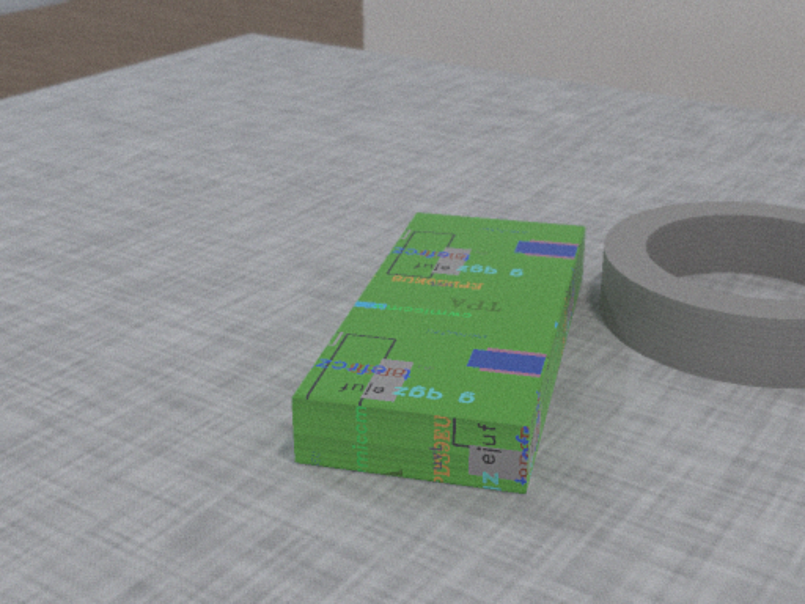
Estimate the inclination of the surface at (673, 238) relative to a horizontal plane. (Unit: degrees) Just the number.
90
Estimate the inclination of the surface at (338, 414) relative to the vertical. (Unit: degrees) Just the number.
0
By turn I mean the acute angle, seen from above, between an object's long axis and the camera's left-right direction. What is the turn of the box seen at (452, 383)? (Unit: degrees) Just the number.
76
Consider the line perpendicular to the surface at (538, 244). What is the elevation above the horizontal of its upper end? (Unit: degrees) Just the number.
90
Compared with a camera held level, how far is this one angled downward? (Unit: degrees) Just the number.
25
